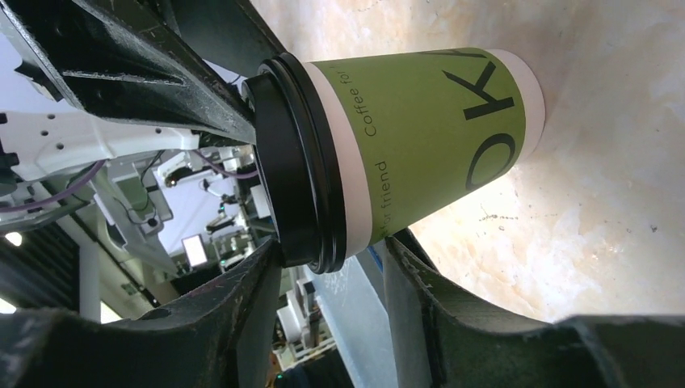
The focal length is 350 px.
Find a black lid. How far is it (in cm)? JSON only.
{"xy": [298, 167], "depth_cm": 11.2}
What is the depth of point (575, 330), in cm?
3.4
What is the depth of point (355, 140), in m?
0.115
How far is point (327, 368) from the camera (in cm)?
103.5
